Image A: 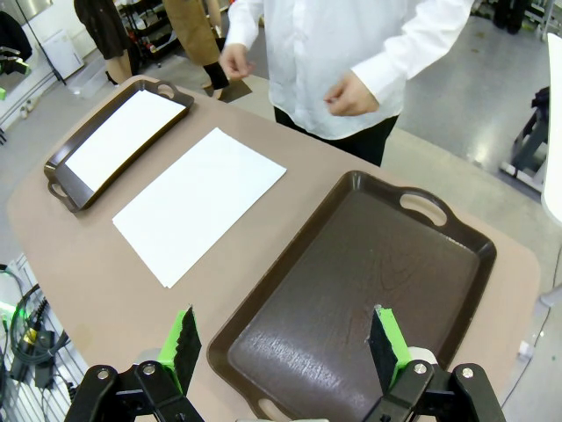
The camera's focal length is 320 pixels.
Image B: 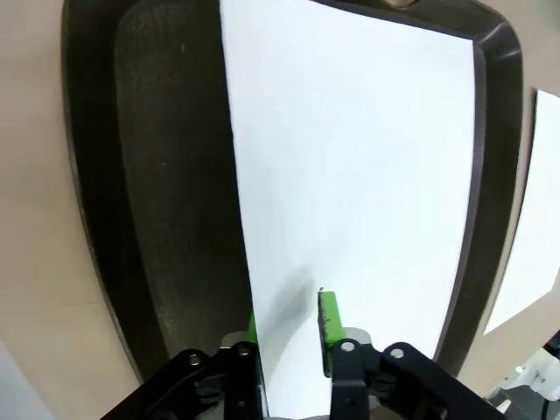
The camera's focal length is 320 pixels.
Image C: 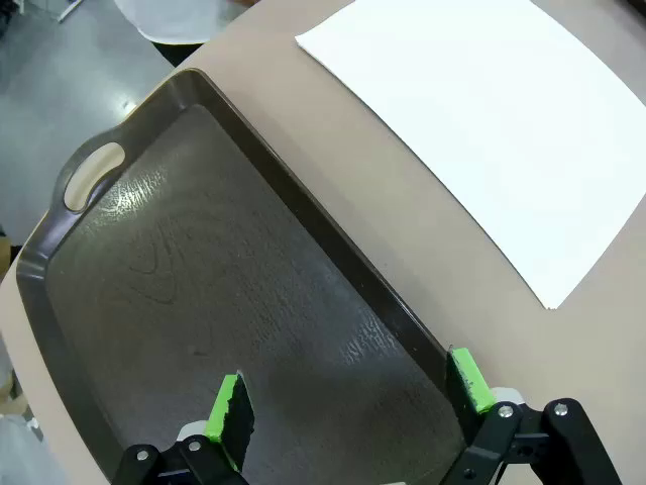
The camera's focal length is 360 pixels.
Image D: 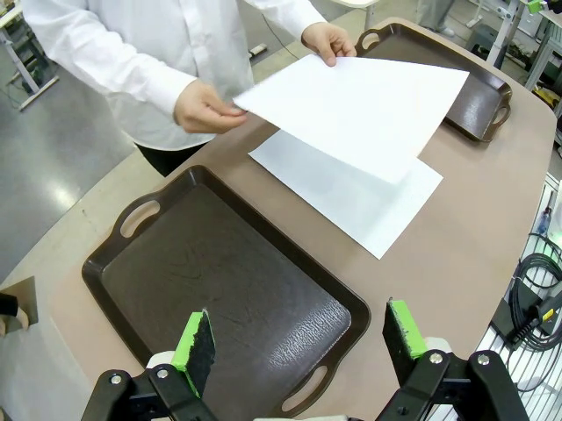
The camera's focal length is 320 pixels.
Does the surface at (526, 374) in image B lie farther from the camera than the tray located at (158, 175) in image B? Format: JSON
{"value": true}
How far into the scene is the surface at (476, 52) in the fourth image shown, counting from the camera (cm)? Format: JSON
{"value_cm": 178}
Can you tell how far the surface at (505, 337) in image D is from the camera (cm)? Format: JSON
{"value_cm": 52}
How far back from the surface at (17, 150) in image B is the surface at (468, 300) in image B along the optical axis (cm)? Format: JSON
{"value_cm": 15}
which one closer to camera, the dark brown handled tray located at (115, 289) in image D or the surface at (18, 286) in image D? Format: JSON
{"value": "dark brown handled tray located at (115, 289) in image D"}
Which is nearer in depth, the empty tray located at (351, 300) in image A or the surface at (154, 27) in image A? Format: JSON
{"value": "empty tray located at (351, 300) in image A"}
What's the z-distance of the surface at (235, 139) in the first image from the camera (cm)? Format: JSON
{"value_cm": 68}
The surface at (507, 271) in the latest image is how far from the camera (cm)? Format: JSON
{"value_cm": 46}
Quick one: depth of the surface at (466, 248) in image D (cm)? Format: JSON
{"value_cm": 48}
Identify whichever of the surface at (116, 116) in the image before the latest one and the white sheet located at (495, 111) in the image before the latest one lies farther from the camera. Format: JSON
{"value": "surface at (116, 116) in the image before the latest one"}
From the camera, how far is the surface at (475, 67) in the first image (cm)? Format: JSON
{"value_cm": 182}
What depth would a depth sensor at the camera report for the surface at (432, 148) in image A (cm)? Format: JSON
{"value_cm": 156}
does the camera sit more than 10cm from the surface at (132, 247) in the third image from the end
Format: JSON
{"value": true}
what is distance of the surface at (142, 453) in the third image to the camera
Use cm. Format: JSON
{"value_cm": 8}
